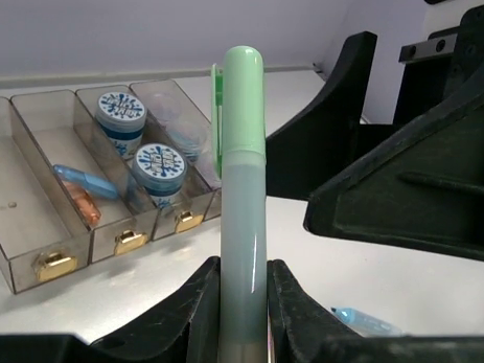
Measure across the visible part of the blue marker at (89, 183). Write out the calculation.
Real size ≈ 8.3 cm
Endpoints: (53, 169), (119, 195)
Size in pixels = √((119 − 53)² + (195 − 169)²) = 71 px
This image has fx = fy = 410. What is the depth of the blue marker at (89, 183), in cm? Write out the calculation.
Distance from the camera = focal length × real size / size in pixels = 410 × 8.3 / 71 = 47.9 cm
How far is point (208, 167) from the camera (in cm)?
55.3
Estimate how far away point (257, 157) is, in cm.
12.9
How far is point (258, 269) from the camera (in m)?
0.122
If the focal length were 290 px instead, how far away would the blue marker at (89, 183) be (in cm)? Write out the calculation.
Distance from the camera = focal length × real size / size in pixels = 290 × 8.3 / 71 = 33.9 cm
